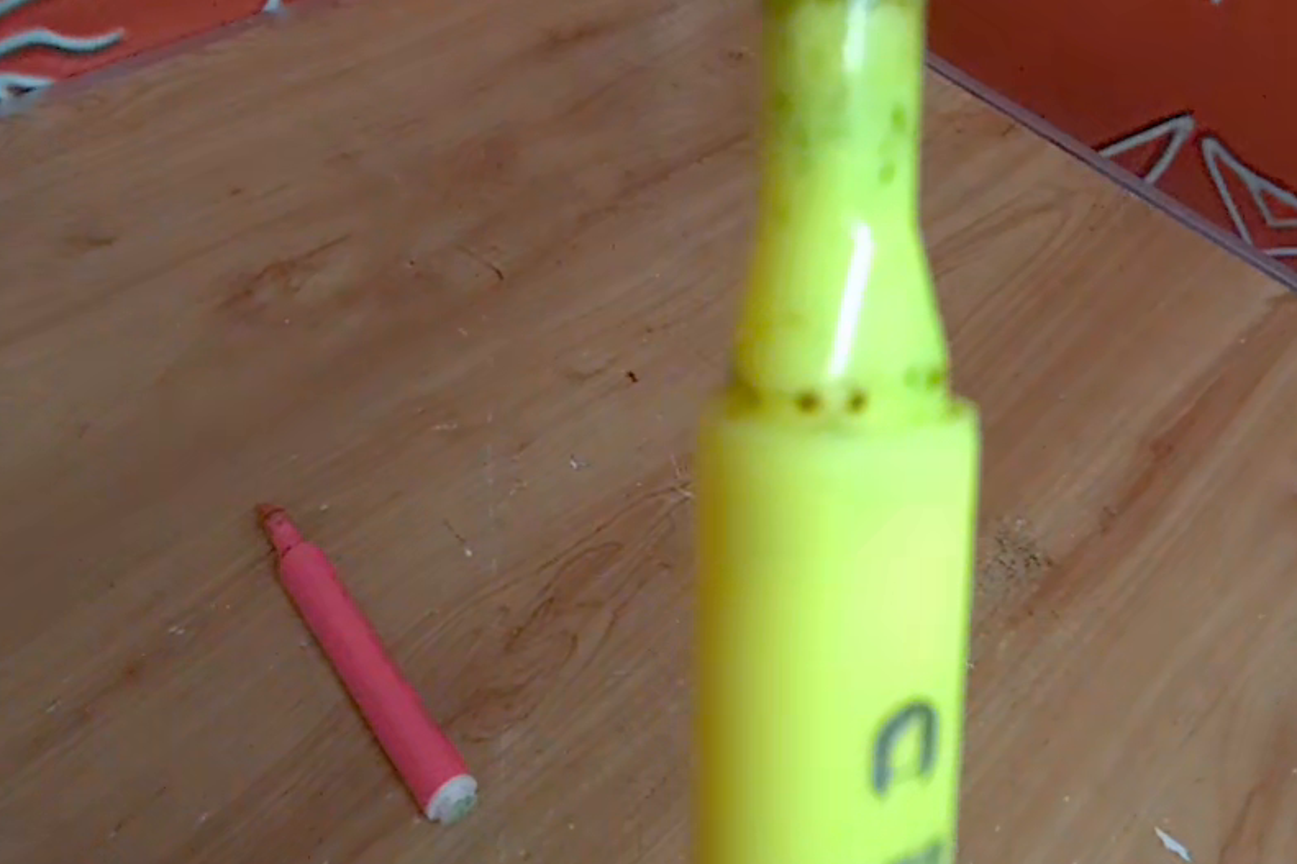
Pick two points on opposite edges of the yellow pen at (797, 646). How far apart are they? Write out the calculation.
True size ≈ 1.4 cm
Edges: (695, 641), (969, 657)
Size in pixels = sqrt((969 - 695)^2 + (657 - 641)^2) = 274 px
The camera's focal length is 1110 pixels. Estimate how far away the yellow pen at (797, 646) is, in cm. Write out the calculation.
Depth = focal length * true size / size in pixels = 1110 * 1.4 / 274 = 5.7 cm
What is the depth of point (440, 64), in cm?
54.5
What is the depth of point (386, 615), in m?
0.35
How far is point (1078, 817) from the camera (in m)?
0.35
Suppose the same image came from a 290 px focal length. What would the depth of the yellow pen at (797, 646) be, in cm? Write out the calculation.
Depth = focal length * true size / size in pixels = 290 * 1.4 / 274 = 1.5 cm
